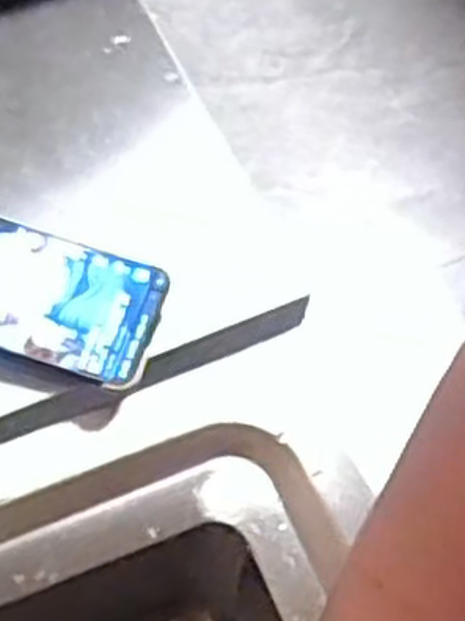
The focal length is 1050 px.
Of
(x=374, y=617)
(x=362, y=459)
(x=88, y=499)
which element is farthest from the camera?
(x=362, y=459)

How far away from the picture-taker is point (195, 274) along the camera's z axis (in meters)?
1.788

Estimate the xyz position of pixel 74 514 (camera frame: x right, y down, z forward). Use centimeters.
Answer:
(-8.4, 10.8, 55.5)

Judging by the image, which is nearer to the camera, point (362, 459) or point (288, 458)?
point (288, 458)

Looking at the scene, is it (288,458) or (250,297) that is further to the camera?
(250,297)

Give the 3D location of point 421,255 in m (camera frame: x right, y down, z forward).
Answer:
(0.327, -0.097, 1.841)

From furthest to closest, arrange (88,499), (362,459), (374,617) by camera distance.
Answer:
(362,459), (88,499), (374,617)

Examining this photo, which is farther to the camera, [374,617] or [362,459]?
[362,459]

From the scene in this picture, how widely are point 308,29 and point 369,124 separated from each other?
0.875ft

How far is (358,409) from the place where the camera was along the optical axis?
180.0 centimetres

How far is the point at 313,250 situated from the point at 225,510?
1.300 meters

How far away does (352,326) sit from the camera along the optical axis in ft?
6.003

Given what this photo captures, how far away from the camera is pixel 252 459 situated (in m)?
0.573

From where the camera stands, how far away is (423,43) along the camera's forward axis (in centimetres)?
201.8

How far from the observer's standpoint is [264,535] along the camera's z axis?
1.815 ft

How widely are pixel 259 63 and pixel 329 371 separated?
1.957 ft

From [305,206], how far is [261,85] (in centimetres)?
26.5

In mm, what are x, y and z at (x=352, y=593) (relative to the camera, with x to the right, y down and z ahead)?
(39, 91, 348)

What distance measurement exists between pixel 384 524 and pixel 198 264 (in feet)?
4.735

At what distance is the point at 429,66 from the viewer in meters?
1.977

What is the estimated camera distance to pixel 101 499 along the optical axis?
1.844 ft

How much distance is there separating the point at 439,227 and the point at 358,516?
52.60 inches

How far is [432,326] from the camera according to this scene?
183.3 cm
